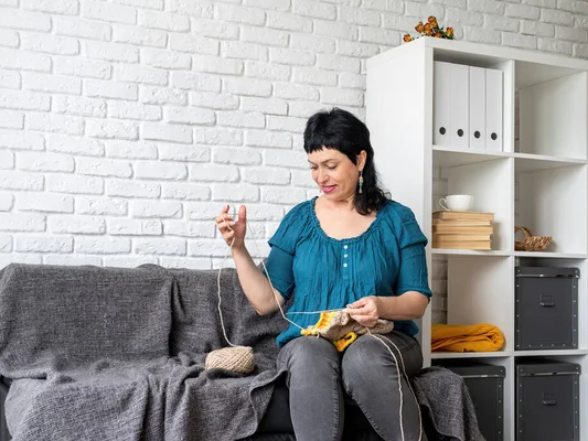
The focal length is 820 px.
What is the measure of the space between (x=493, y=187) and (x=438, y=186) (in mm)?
349

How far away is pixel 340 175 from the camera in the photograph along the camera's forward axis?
264cm

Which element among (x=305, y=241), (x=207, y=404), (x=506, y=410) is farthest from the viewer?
(x=506, y=410)

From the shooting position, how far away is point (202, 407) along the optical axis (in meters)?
2.24

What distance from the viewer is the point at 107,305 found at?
270cm

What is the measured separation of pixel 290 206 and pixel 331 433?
131cm

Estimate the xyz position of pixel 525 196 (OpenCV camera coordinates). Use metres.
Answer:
(1.06, -0.11, 3.77)

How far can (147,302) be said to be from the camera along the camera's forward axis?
2757 mm

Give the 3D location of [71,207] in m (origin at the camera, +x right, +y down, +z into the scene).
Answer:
(-0.79, -0.05, 2.93)

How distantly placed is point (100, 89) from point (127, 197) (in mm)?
402

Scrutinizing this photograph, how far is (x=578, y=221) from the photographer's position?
11.4 feet

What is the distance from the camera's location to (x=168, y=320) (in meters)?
2.75

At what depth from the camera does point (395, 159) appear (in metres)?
3.21

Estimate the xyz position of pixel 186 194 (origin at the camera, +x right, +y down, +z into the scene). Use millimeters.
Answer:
(-406, -98, 3125)

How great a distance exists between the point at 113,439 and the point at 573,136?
236 cm

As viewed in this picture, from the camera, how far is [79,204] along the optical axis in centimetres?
294

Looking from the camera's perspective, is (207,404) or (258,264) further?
(258,264)

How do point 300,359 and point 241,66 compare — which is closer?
point 300,359

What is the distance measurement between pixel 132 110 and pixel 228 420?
1.29 metres

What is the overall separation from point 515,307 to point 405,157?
2.41ft

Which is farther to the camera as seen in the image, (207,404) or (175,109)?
(175,109)

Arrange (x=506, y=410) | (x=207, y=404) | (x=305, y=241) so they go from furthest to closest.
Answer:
1. (x=506, y=410)
2. (x=305, y=241)
3. (x=207, y=404)

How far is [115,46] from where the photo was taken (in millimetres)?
3005
